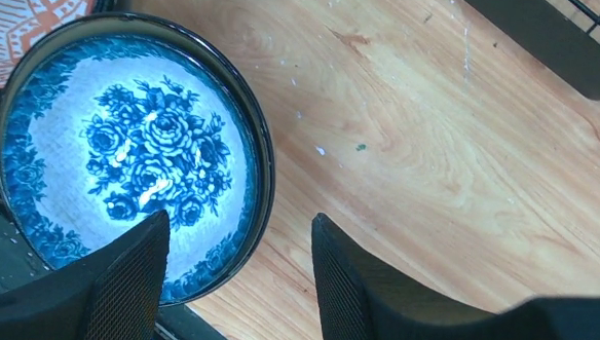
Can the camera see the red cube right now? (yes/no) No.
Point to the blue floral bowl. (134, 150)
